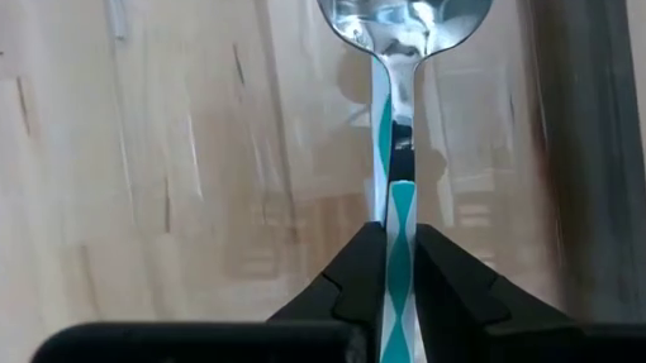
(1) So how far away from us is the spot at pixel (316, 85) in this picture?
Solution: 14.2 centimetres from the camera.
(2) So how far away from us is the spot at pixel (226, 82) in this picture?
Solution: 14.5 centimetres from the camera.
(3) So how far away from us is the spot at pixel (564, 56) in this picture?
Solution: 12.8 centimetres from the camera.
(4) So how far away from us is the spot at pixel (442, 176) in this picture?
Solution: 14.0 centimetres from the camera.
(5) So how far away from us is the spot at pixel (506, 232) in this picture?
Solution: 13.9 centimetres from the camera.
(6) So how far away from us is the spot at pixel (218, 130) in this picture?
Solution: 14.7 centimetres from the camera.
